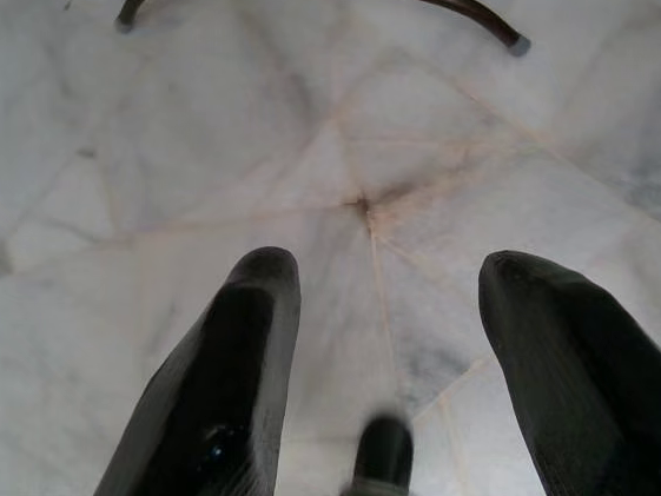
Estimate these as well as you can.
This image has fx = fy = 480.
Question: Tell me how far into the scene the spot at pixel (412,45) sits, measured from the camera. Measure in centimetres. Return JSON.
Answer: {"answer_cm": 71.5}

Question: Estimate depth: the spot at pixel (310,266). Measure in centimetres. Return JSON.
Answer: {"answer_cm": 68.9}

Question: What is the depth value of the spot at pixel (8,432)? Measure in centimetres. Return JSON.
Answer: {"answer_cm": 76.6}

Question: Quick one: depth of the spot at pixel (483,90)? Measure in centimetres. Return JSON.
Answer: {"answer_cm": 68.4}

